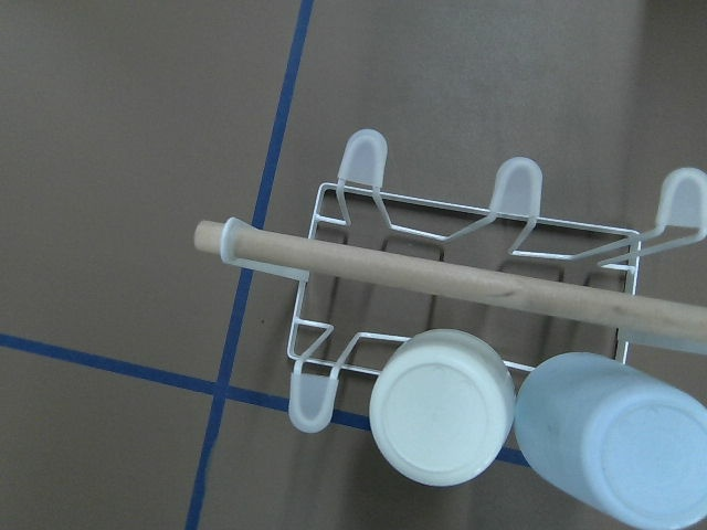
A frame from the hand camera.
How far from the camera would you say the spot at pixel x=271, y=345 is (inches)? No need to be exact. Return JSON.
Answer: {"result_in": 15}
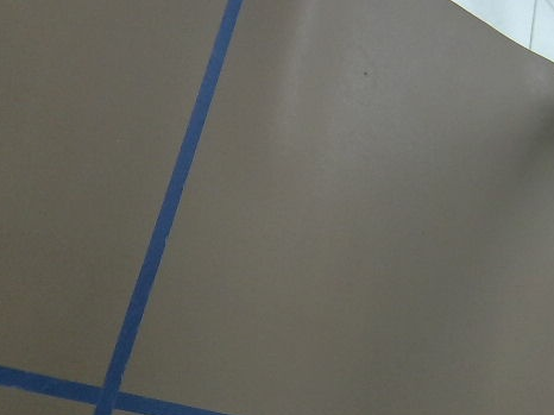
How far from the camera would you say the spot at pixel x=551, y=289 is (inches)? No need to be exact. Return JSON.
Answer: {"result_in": 20}
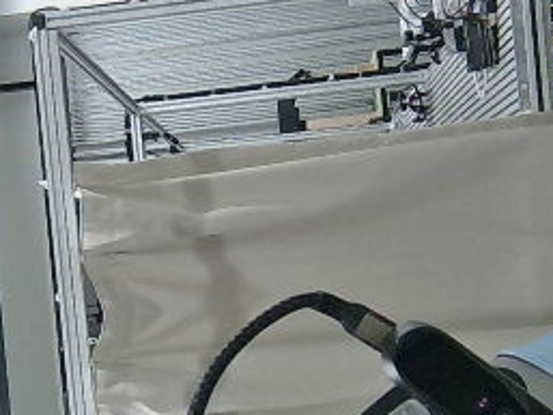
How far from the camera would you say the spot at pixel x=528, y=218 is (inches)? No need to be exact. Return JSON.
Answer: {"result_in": 76}
